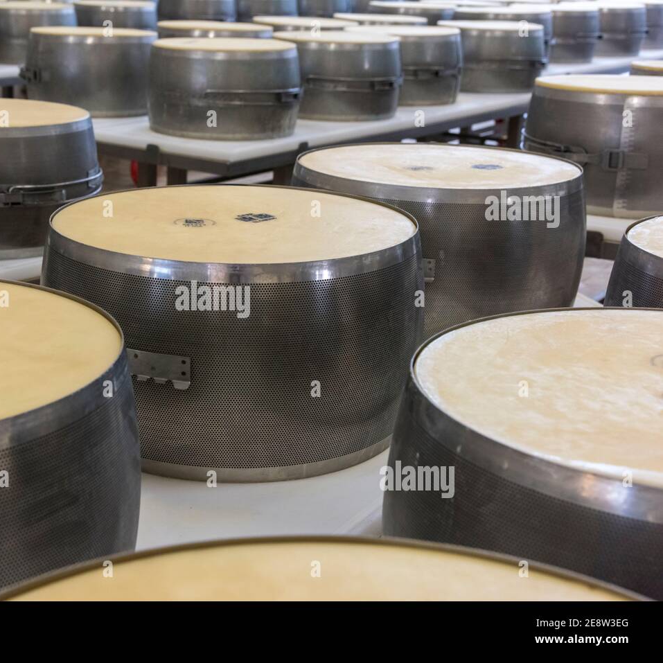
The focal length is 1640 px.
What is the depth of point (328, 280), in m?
1.68
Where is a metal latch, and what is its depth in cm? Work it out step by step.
Location: (161, 368)
Opposite edges: (128, 359), (190, 375)
Size in the image = sqrt((190 - 128)**2 + (375 - 359)**2) = 64 px
Real size ~ 6.6 cm
Depth = focal length * real size / size in the image = 1640 * 6.6 / 64 = 169.1 cm
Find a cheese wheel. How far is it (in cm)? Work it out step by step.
Location: (299, 582)
Opposite edges: (11, 596), (623, 596)
Size in the image = 623 - 11 = 612 px
Real size ~ 45.5 cm
Depth = focal length * real size / size in the image = 1640 * 45.5 / 612 = 121.9 cm
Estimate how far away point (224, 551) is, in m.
1.24
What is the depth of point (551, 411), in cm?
140.5
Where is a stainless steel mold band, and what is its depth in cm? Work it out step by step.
Location: (260, 356)
Opposite edges: (41, 280), (404, 375)
Size in the image = sqrt((404 - 41)**2 + (375 - 280)**2) = 375 px
Real size ~ 39.1 cm
Depth = focal length * real size / size in the image = 1640 * 39.1 / 375 = 171.0 cm
